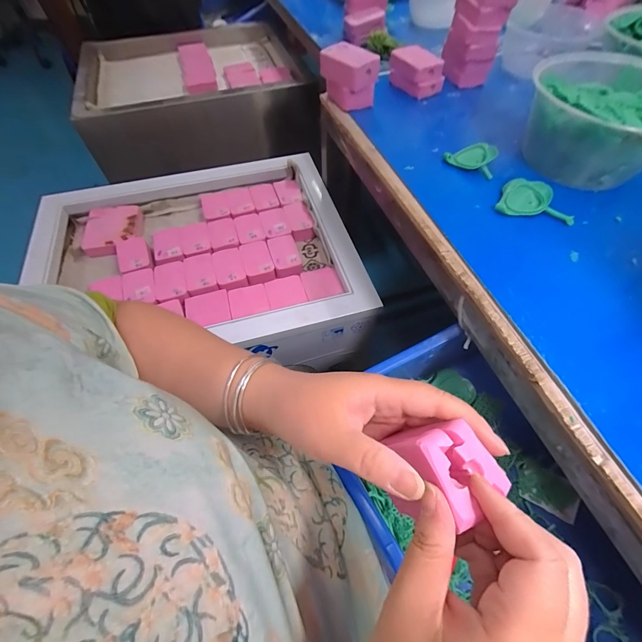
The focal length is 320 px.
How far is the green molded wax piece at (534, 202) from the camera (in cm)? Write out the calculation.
Opposite edges: (494, 206), (574, 220)
Actual size ~ 8.3 cm
Size in the image = sqrt((574 - 494)**2 + (220 - 206)**2) = 81 px
Distance = focal length * actual size / size in the image = 320 * 8.3 / 81 = 32.8 cm
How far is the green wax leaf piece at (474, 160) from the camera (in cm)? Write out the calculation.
Opposite edges: (443, 157), (492, 176)
Actual size ~ 6.1 cm
Size in the image = sqrt((492 - 443)**2 + (176 - 157)**2) = 53 px
Distance = focal length * actual size / size in the image = 320 * 6.1 / 53 = 36.8 cm
